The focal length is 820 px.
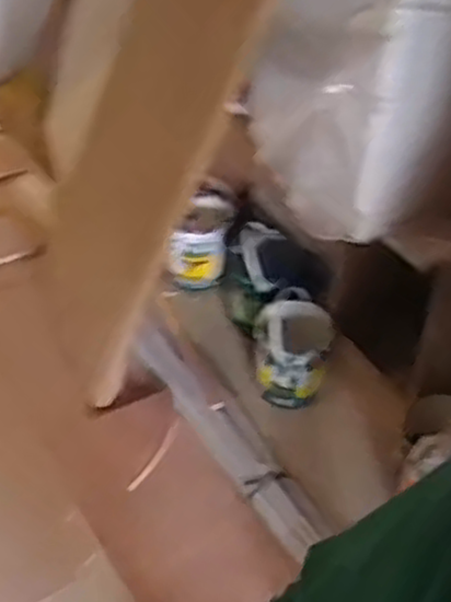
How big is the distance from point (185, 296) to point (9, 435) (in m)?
0.510

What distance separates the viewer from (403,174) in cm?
134.9

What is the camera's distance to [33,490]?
176.5 cm

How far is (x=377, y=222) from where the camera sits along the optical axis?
1.367m

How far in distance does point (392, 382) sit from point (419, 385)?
0.222ft

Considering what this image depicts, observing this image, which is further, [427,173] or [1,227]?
[1,227]

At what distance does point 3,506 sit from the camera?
1.762m

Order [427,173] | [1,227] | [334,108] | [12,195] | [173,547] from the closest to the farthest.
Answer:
[334,108]
[427,173]
[173,547]
[1,227]
[12,195]

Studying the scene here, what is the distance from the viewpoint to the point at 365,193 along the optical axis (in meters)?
1.348

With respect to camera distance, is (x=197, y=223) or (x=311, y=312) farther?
(x=197, y=223)

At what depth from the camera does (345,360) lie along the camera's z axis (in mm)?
1752

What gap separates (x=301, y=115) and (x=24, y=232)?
1147mm

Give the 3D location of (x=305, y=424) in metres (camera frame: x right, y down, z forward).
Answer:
(0.179, 0.275, 1.798)

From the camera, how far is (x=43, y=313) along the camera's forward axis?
190.9 cm

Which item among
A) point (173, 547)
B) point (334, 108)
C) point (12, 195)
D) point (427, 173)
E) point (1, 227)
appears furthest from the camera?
point (12, 195)

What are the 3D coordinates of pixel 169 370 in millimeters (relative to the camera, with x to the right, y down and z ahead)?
(-126, 157, 1840)

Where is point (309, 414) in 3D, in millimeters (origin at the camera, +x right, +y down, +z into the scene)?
(186, 252, 1794)

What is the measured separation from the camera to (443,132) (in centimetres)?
129.3

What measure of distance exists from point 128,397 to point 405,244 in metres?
0.760

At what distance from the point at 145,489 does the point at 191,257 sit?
1.830ft

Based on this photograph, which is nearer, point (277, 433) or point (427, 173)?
point (427, 173)

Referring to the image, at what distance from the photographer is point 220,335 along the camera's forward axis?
6.152ft

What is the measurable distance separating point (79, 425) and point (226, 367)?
34.8 centimetres
